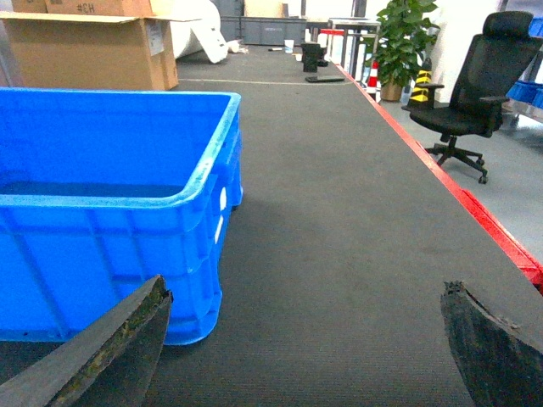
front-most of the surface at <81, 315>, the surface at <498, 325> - The surface at <498, 325>.
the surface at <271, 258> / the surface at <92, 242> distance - 234mm.
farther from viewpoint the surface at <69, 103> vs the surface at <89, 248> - The surface at <69, 103>.
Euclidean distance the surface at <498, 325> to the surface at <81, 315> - 332mm.
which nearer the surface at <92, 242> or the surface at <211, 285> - The surface at <92, 242>.
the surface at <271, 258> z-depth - 448mm.
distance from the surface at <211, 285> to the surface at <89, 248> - 117mm.
